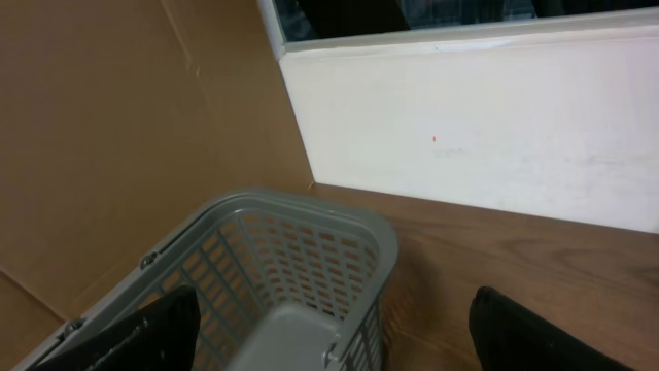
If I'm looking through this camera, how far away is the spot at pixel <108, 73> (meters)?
Roughly 0.468 m.
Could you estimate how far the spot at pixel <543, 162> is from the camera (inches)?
Around 24.7 in.
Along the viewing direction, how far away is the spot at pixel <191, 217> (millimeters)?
Maybe 473 mm.
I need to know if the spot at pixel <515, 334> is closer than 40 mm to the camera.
No.
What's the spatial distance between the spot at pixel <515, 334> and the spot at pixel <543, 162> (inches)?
Approximately 26.2 in.
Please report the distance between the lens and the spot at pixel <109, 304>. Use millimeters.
Depth: 382 mm.
